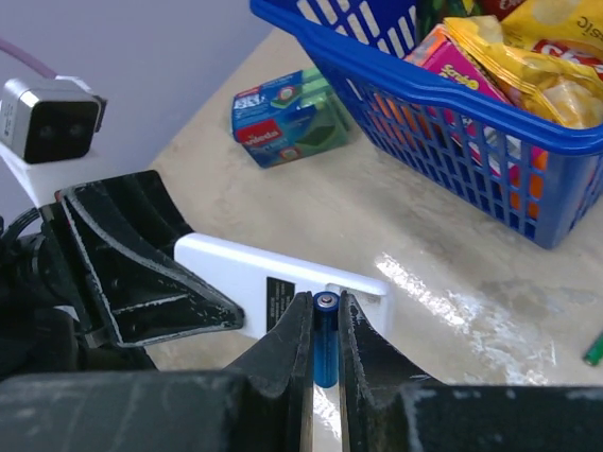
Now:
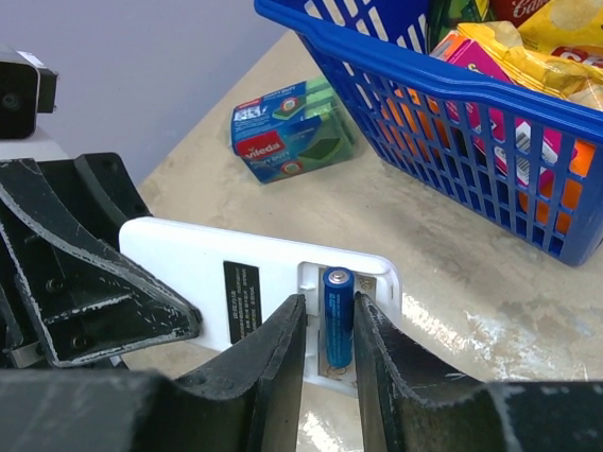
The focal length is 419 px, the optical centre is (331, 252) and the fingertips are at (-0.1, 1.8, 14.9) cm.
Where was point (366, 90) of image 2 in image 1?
[356, 85]
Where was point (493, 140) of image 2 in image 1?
[466, 136]
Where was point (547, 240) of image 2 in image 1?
[522, 225]
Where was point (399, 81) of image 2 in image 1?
[377, 87]
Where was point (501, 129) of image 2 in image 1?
[473, 127]
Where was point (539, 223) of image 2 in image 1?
[514, 209]
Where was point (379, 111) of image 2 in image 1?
[368, 104]
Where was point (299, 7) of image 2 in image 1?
[292, 6]
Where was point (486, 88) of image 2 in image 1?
[454, 95]
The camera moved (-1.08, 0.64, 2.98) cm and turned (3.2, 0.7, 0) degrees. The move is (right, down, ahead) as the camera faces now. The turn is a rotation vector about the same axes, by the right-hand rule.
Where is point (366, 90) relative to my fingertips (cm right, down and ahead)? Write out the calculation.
In image 1: (356, 85)
Lens distortion: small
With the camera's turn undone = (356, 85) rotated by (-3.2, -0.7, 0) degrees = (350, 112)
Shift in y = 112 − 90 = 22 px
Pixels from centre = 112 − 252 = -140 px
Depth = (focal length × move down − pixels from centre × move ahead) / shift = (419 × 0.64 − (-140) × 2.98) / 22 = (268.16 − (-417.2)) / 22 = 685.36 / 22 = 31.2 cm
Right of the camera = (x − centre x) × depth / focal length = (366 − 331) × 31.2 / 419 = 2.6 cm
Down from the camera = (y − centre y) × depth / focal length = (90 − 252) × 31.2 / 419 = -12.1 cm
From the fingertips = (right, down, depth) − fingertips = (2.6, -12.1, 31.2) − (-0.1, 1.8, 14.9) = (2.7, -13.9, 16.3) cm
Between the fingers? no
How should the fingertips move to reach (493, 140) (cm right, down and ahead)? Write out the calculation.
In image 1: (466, 136)
Lens distortion: small
With the camera's turn undone = (466, 136) rotated by (-3.2, -0.7, 0) degrees = (459, 161)
Shift in x = 459 − 493 = -34 px
Pixels from centre = 459 − 331 = 128 px
Depth = (focal length × move right − pixels from centre × move ahead) / shift = (419 × (-1.08) − 128 × 2.98) / (-34) = (-452.52 − 381.44) / (-34) = -833.96 / (-34) = 24.5 cm
Right of the camera = (x − centre x) × depth / focal length = (493 − 331) × 24.5 / 419 = 9.5 cm
Down from the camera = (y − centre y) × depth / focal length = (140 − 252) × 24.5 / 419 = -6.5 cm
From the fingertips = (right, down, depth) − fingertips = (9.5, -6.5, 24.5) − (-0.1, 1.8, 14.9) = (9.6, -8.3, 9.6) cm
Between the fingers? no
